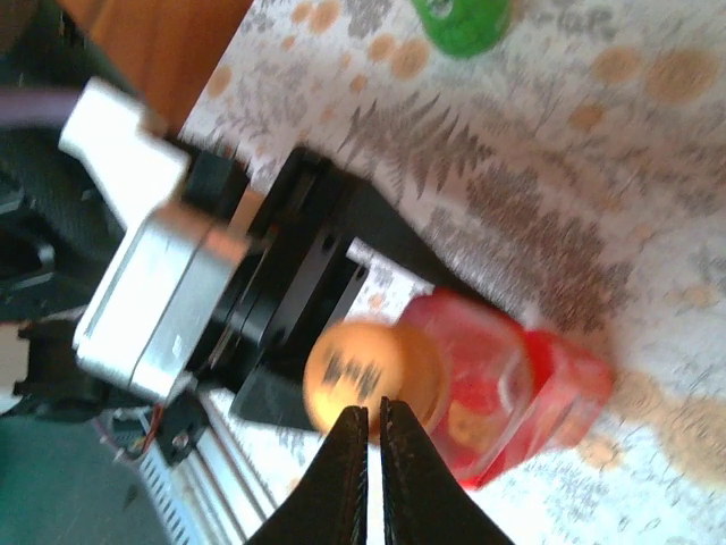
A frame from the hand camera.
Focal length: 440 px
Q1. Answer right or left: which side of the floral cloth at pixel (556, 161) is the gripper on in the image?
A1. Left.

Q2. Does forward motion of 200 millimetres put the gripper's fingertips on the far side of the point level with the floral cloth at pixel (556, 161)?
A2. Nope.

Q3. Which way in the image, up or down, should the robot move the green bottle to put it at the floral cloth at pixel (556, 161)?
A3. Down.

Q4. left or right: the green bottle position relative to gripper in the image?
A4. Right.

